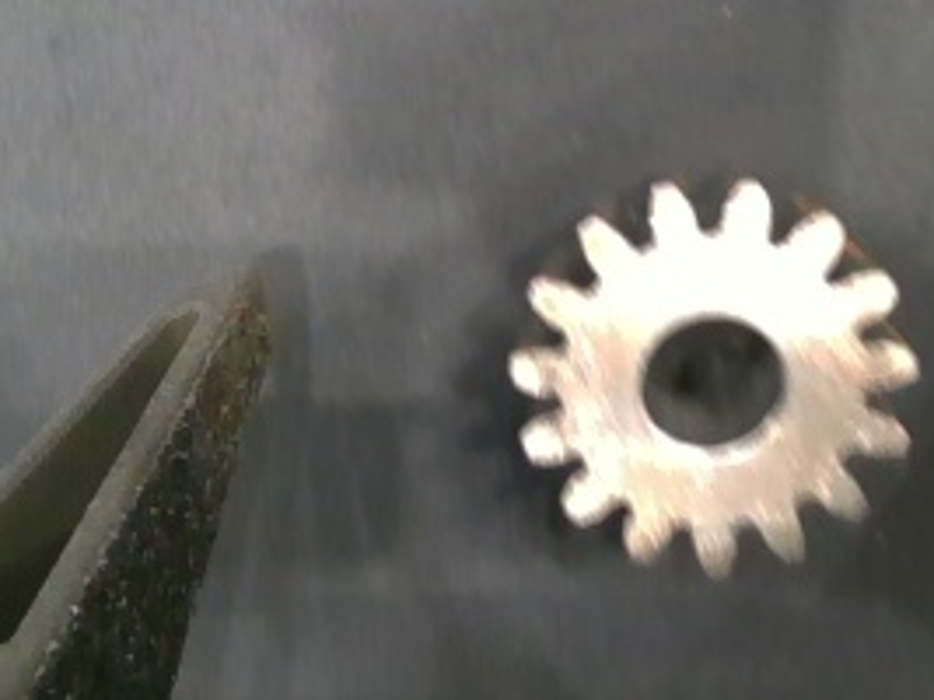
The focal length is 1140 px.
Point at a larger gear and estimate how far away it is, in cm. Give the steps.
Pixel: (722, 278)
Edge pixels: (713, 229), (713, 575)
Size in pixels = 575 - 229 = 346 px
Physical size: about 3.8 cm
Distance from the camera = focal length * physical size / size in pixels = 1140 * 3.8 / 346 = 12.5 cm
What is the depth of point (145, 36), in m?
0.136
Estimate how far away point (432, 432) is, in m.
0.146
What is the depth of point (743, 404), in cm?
12.4
